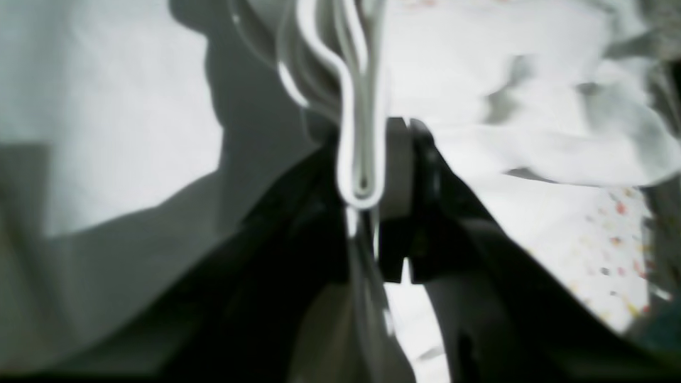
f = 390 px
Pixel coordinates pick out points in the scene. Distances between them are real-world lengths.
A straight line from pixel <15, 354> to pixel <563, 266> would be 0.322 m long.
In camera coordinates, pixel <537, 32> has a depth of 0.308 m.
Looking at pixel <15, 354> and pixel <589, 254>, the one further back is pixel <589, 254>.
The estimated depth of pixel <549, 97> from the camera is 0.295 m.
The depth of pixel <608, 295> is 0.301 m.
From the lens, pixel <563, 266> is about 0.287 m away.
